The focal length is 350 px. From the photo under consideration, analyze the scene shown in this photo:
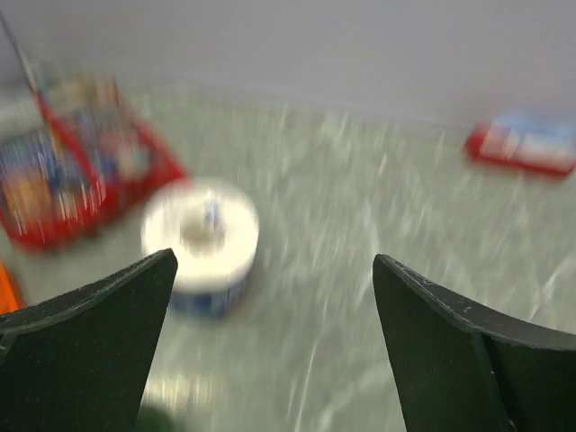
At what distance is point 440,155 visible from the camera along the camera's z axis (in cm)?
58.5

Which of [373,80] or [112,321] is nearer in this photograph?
[112,321]

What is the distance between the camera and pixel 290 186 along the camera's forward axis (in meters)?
0.486

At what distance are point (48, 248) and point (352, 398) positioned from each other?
35.8 centimetres

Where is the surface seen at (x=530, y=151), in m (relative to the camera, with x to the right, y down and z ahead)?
(0.405, -0.111, 0.579)

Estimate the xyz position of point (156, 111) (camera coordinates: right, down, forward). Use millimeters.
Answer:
(-188, -154, 504)

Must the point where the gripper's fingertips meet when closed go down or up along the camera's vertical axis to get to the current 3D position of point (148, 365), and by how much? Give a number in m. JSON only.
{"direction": "down", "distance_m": 0.035}

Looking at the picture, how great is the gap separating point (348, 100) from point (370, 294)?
32.8cm

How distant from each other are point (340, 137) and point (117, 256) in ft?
1.191

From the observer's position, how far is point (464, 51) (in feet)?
1.654

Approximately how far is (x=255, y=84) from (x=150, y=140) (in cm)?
21.2

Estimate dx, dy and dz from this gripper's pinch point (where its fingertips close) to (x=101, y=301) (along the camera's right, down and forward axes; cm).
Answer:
(-4.3, 0.4, -5.8)

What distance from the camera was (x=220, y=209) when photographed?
322mm

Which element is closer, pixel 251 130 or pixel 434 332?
pixel 434 332

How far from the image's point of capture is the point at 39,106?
1.288 feet

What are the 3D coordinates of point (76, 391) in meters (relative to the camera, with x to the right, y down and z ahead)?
(-0.049, 0.040, 0.081)

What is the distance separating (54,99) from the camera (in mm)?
413

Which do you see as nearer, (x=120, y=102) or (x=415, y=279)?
(x=415, y=279)

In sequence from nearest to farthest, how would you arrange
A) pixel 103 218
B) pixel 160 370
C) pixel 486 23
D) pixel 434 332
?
1. pixel 434 332
2. pixel 160 370
3. pixel 103 218
4. pixel 486 23

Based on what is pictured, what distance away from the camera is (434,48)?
0.501 meters

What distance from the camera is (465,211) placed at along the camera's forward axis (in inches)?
20.97

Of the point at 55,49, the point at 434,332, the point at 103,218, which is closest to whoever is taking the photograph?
the point at 434,332

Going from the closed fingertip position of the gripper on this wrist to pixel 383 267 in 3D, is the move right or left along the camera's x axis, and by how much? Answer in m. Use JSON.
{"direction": "right", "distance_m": 0.043}

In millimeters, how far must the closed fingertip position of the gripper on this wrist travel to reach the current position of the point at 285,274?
272

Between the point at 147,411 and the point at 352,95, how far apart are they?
51.4 centimetres

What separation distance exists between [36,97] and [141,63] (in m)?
0.172

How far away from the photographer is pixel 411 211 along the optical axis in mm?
509
